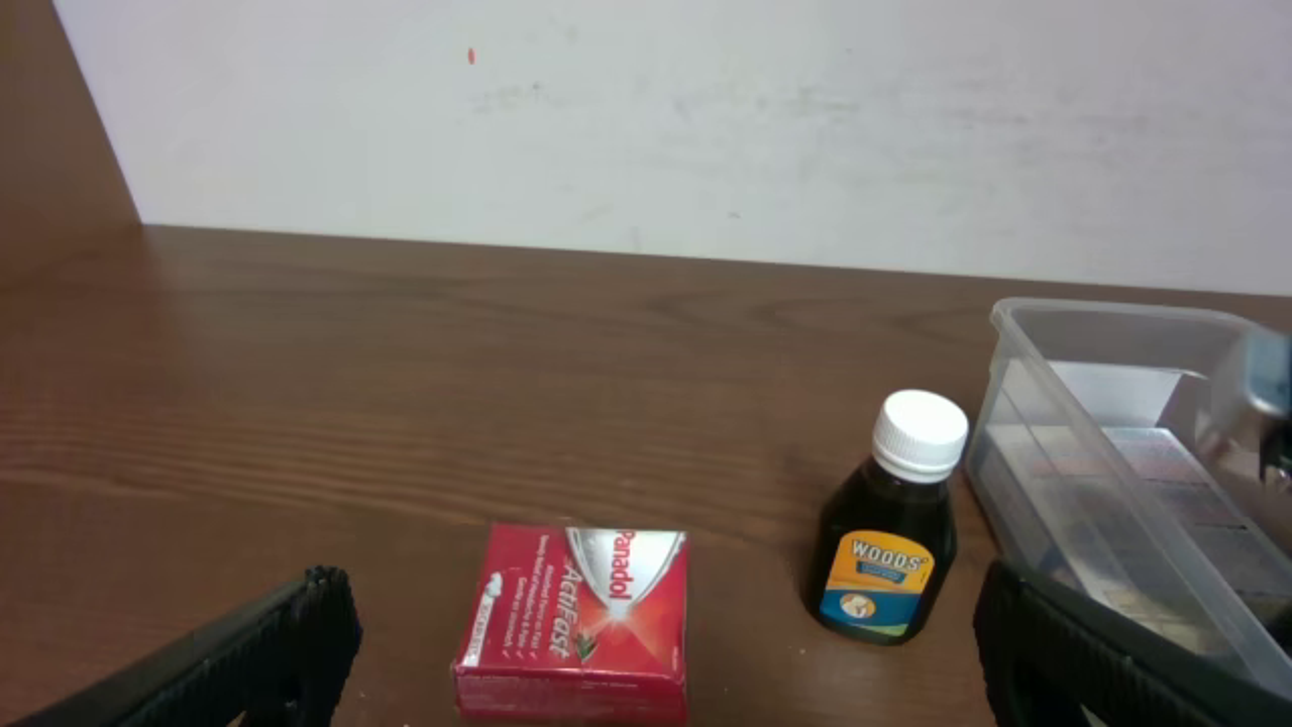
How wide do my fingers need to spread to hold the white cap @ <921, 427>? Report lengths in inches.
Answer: 1 inch
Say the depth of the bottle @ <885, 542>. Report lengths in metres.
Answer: 0.25 metres
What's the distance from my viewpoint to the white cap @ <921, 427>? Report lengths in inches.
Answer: 9 inches
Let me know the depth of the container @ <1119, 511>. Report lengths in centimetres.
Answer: 25 centimetres
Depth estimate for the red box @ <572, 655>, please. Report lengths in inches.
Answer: 9 inches
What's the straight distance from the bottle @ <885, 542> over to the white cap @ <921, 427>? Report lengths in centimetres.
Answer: 5 centimetres
